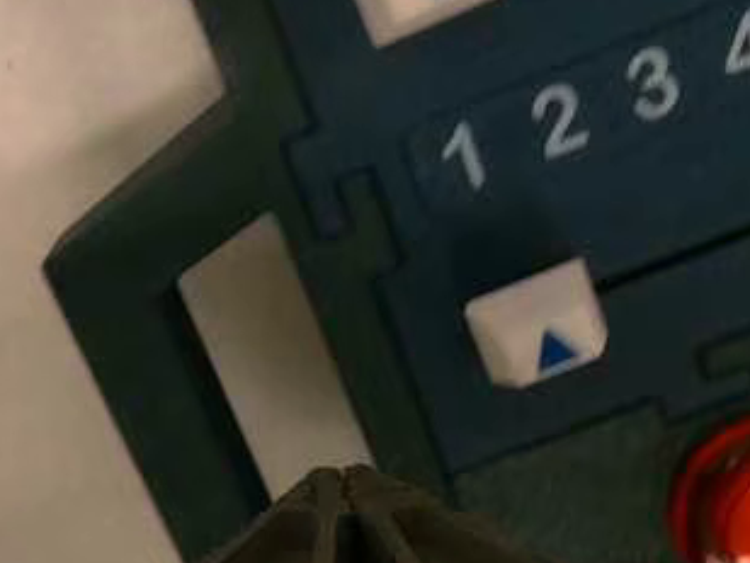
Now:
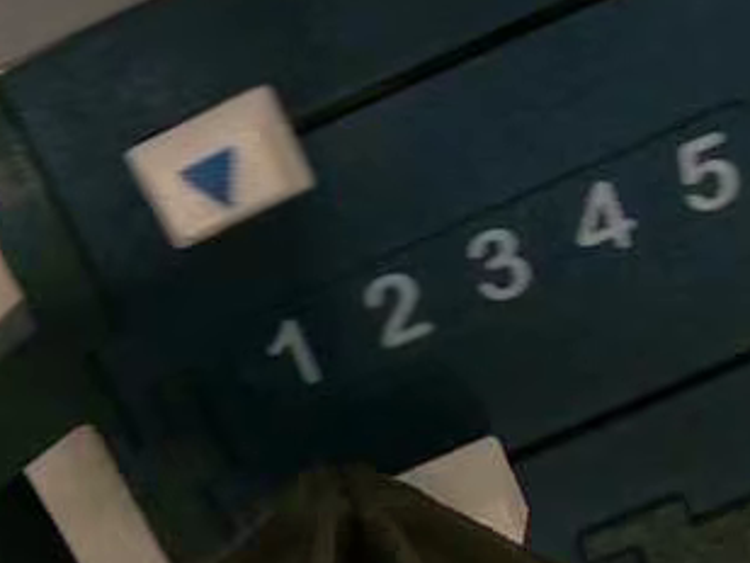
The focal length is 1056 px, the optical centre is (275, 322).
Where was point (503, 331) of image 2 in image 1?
[652, 148]
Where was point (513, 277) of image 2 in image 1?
[664, 97]
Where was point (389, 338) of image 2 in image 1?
[550, 148]
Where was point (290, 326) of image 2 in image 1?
[462, 129]
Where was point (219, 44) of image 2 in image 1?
out of view
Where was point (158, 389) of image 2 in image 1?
[339, 183]
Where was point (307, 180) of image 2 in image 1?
out of view
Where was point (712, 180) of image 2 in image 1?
out of view
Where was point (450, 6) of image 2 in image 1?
out of view
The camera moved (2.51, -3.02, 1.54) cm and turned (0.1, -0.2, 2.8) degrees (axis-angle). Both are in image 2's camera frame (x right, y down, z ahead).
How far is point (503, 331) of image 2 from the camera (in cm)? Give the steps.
Match in image 1: (652, 148)
Lens distortion: small
Without the rotation = (652, 148) rotated by (-0.1, 0.2, -2.8) degrees = (647, 131)
Disparity in y = 131 - 331 = -200 px
Pixels from centre = 131 - 322 = -191 px
Depth = (focal length * move down - pixels from centre * move ahead) / disparity = (1056 * (-3.02) - (-191) * 1.54) / (-200) = (-3189.12 - (-294.14)) / (-200) = -2894.98 / (-200) = 14.5 cm
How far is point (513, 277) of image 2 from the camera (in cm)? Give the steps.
Match in image 1: (664, 97)
Lens distortion: small
Without the rotation = (664, 97) rotated by (-0.1, 0.2, -2.8) degrees = (657, 80)
Disparity in y = 80 - 277 = -197 px
Pixels from centre = 80 - 322 = -242 px
Depth = (focal length * move down - pixels from centre * move ahead) / disparity = (1056 * (-3.02) - (-242) * 1.54) / (-197) = (-3189.12 - (-372.68)) / (-197) = -2816.44 / (-197) = 14.3 cm
